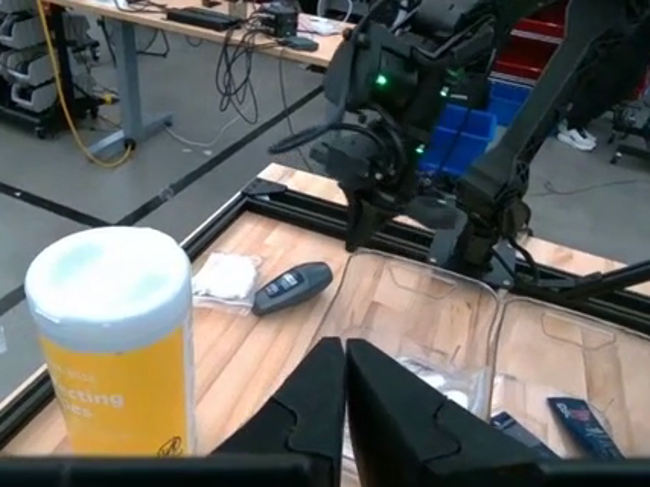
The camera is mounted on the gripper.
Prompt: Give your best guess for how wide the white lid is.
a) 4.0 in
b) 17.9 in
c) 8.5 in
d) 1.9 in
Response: a

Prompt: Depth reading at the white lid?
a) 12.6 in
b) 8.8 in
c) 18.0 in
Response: a

